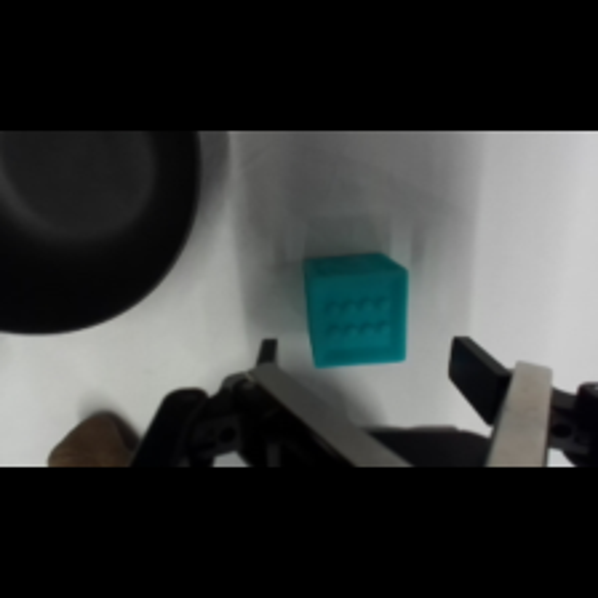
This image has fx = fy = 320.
the bowl seen at 81,220 camera distance: 20 centimeters
depth to the spot at 345,359: 18 centimeters
distance from the blue cube seen at 356,311 to the spot at 110,415: 21 centimeters
deeper object, the spot at 428,236 vs the spot at 166,265: the spot at 428,236
more distant of the spot at 527,286 / the blue cube seen at 356,311: the spot at 527,286
the spot at 4,246 distance to camera: 19 centimeters
depth reading for the spot at 110,415: 25 centimeters
the spot at 121,174 depth value: 20 centimeters
